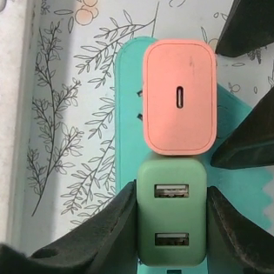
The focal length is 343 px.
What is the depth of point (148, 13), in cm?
19.6
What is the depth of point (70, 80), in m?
0.187
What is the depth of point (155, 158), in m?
0.128
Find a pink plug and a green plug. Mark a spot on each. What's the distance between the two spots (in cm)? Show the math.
Pink plug: at (179, 97), depth: about 12.7 cm
Green plug: at (171, 223), depth: about 12.5 cm
Difference in the image plane: about 4.6 cm
Depth difference = 12.7 - 12.5 = 0.2 cm
Total distance = sqrt(difference in the image plane^2 + depth difference^2) = sqrt(4.6^2 + 0.2^2) = 4.6 cm
